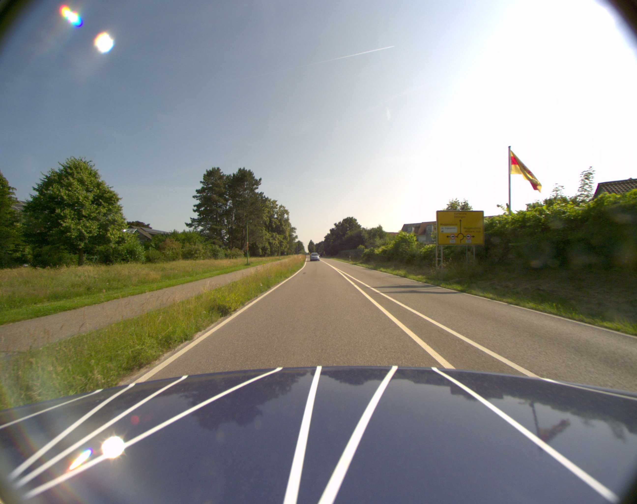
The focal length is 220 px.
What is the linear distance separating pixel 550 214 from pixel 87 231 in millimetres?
24922

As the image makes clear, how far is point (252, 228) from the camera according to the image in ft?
147

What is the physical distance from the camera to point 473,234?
37.0ft

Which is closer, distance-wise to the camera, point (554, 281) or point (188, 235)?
point (554, 281)

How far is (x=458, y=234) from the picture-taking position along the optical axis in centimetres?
1126

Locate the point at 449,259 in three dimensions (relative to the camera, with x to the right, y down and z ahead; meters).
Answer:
(8.22, 0.33, 14.21)

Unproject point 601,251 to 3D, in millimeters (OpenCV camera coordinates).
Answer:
(9109, -82, 7237)

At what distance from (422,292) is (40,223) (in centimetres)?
2138

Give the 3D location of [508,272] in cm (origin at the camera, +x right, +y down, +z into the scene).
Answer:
(885, 82, 1048)

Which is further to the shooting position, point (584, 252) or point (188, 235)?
point (188, 235)

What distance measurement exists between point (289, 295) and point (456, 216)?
9128 millimetres

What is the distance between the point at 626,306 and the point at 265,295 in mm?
10618

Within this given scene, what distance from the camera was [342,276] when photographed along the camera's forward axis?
15632mm

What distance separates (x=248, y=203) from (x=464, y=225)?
4527cm

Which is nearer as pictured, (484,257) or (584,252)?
(584,252)

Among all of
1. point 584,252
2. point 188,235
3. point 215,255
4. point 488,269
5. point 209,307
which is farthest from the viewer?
point 188,235

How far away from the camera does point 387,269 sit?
65.4 ft

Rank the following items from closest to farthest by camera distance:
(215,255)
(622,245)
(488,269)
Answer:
(622,245)
(488,269)
(215,255)

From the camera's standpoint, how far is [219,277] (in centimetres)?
1517

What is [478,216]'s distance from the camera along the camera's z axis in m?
11.3

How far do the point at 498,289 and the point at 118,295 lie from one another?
1467cm

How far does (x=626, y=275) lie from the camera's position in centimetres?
669

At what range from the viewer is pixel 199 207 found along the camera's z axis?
42574 millimetres
